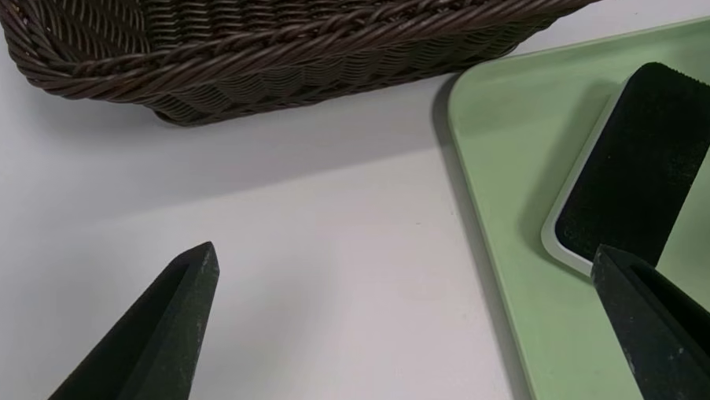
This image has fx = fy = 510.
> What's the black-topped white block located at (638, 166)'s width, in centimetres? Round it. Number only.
6
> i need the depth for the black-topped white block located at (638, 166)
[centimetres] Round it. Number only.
28
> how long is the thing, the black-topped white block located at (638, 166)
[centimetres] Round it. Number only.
13
